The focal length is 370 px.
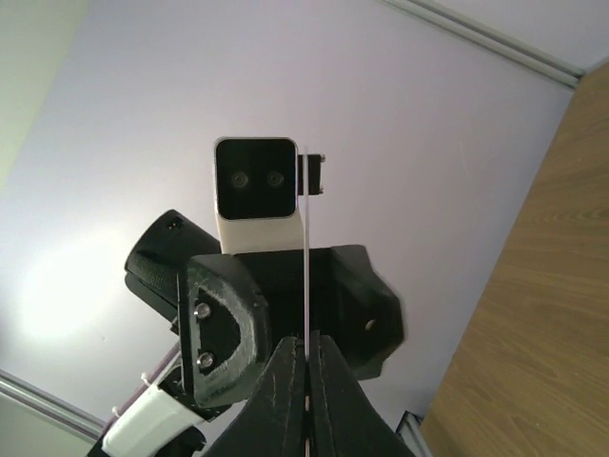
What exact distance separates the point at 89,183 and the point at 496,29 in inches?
33.07

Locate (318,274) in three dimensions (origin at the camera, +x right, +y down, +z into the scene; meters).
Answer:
(0.006, 0.022, 0.188)

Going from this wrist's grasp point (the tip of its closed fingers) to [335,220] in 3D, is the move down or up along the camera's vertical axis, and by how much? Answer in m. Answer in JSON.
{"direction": "up", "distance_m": 0.052}

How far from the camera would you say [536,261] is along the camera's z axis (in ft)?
1.806

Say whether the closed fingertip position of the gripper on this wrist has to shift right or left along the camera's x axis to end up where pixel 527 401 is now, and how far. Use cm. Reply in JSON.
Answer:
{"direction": "right", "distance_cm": 26.4}

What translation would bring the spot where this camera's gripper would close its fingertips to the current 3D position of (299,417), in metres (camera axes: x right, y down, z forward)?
(-0.002, -0.002, -0.034)

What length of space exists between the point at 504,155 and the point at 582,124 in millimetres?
137

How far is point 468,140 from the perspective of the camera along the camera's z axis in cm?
71.8

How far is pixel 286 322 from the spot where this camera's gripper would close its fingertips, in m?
0.092

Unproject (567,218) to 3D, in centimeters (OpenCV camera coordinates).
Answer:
(37.2, -1.6, 52.4)

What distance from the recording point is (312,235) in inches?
28.65

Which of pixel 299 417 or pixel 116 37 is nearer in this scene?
pixel 299 417

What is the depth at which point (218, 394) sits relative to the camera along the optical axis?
143 mm

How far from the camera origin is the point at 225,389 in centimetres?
13.7

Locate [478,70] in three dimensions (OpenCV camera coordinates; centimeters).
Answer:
(33.6, -31.0, 72.0)

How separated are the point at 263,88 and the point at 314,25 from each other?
0.160 meters

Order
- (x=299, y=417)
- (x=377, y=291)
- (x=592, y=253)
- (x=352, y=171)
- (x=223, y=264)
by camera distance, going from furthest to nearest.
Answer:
(x=352, y=171), (x=592, y=253), (x=223, y=264), (x=377, y=291), (x=299, y=417)

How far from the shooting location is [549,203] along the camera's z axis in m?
0.586

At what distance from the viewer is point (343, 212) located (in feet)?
2.381

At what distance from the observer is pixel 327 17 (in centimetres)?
72.8

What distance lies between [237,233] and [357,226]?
0.548 metres

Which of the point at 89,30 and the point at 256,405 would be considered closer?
the point at 256,405

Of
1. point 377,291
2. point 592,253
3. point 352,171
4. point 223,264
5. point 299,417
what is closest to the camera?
point 299,417

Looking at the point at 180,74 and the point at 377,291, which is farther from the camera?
the point at 180,74

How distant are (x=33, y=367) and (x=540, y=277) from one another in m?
0.930

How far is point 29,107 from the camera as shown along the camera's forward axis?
2.421 ft

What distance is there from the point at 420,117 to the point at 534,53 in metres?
0.243
